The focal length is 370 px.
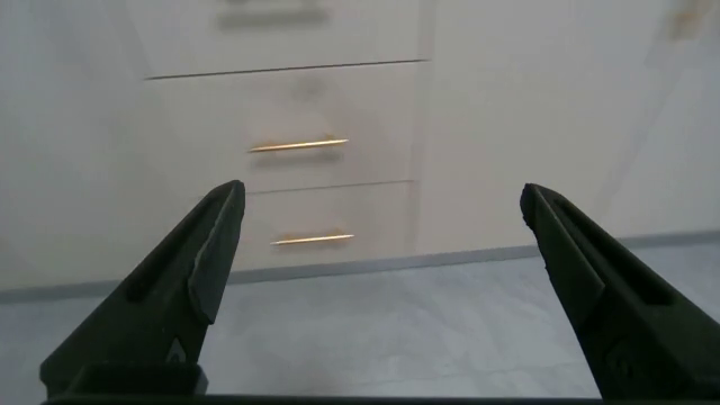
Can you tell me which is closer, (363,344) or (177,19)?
(177,19)

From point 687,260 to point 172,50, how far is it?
127.6cm

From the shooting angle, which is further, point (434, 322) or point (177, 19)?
point (434, 322)

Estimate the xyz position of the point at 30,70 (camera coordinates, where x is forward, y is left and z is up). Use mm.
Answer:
(540, 482, 191)

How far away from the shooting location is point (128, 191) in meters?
0.71

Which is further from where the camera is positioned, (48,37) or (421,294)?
(421,294)

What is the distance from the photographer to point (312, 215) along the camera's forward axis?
0.80 m

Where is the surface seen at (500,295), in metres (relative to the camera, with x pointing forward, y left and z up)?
(0.835, -0.320, -0.215)

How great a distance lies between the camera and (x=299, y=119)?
2.106 ft

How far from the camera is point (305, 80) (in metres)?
0.59

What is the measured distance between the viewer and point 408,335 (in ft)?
2.54

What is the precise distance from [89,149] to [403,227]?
63.2 cm

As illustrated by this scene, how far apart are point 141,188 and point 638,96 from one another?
95.2cm

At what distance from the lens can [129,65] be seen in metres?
0.55

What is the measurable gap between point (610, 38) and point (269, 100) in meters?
0.57

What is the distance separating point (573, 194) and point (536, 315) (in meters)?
0.29

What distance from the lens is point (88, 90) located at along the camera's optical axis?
0.57m

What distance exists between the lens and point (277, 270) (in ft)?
3.05

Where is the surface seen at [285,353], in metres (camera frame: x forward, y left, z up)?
(0.763, 0.152, -0.318)

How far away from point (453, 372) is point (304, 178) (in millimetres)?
487

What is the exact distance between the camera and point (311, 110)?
633 mm
